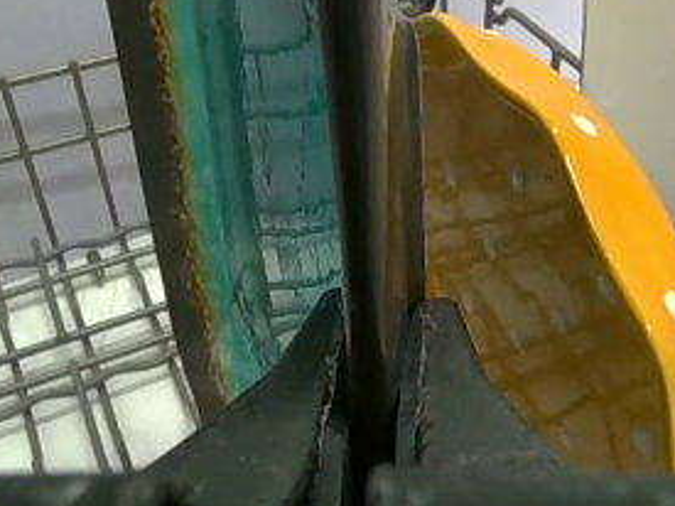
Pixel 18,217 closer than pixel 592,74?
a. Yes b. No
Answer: b
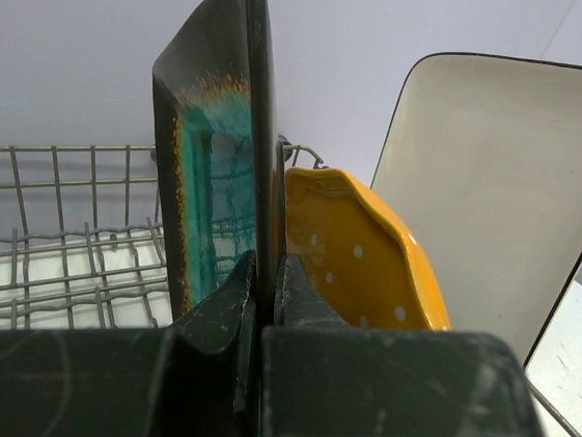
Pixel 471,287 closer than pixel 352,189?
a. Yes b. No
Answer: b
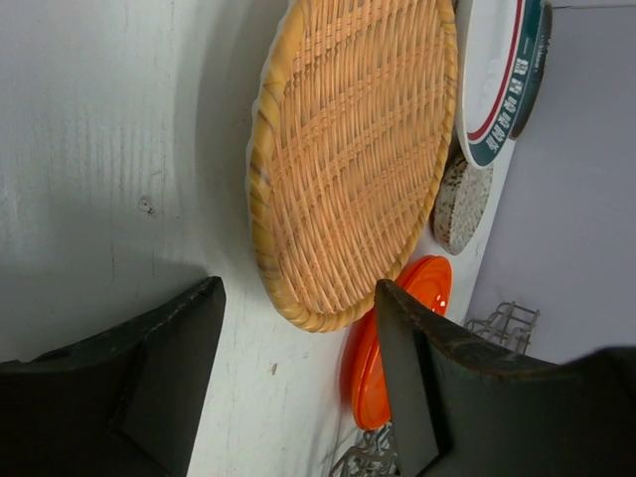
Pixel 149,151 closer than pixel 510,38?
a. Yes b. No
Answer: a
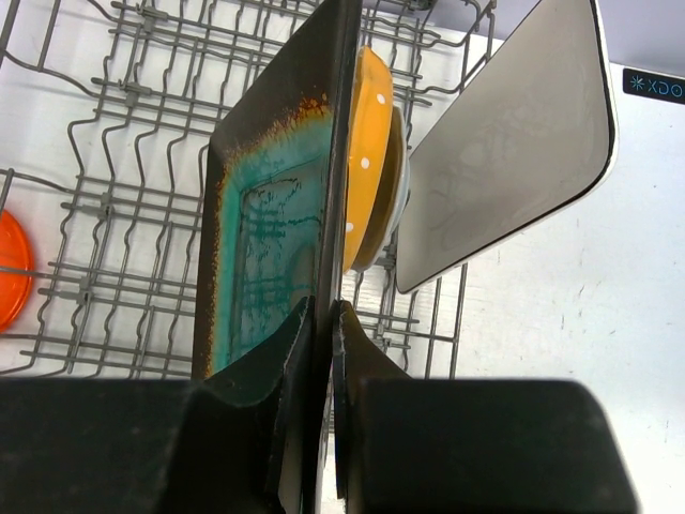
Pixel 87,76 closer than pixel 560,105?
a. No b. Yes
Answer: a
